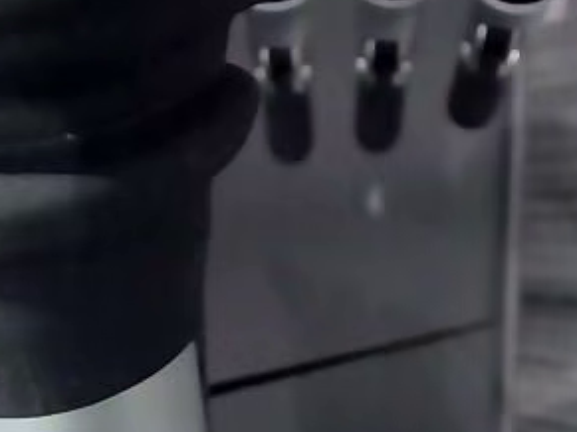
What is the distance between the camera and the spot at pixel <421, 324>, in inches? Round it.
About 15 in from the camera.
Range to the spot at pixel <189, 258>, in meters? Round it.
The spot at pixel <189, 258> sits about 0.07 m away.
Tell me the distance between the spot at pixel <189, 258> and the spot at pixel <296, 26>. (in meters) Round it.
Best guess: 0.08 m.
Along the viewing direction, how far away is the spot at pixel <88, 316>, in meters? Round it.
The spot at pixel <88, 316> sits about 0.07 m away.
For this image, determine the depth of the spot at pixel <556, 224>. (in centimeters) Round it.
Approximately 65 cm.
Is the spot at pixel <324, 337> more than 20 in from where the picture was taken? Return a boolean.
False
